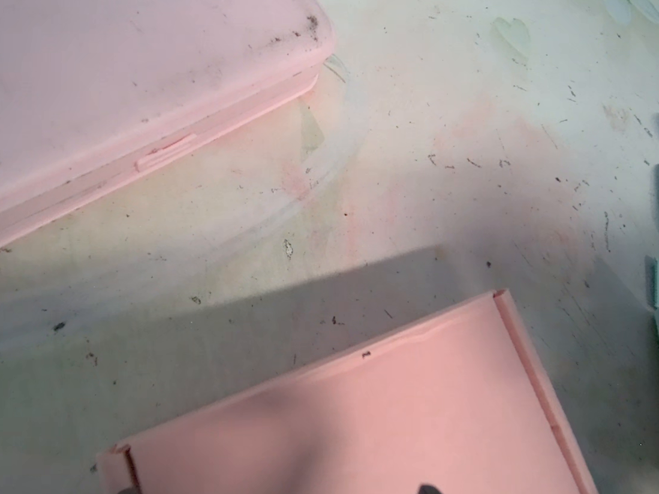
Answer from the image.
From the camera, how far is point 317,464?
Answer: 13.2 centimetres
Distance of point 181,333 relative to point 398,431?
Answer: 8.8 centimetres
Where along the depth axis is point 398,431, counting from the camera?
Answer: 14.8 centimetres
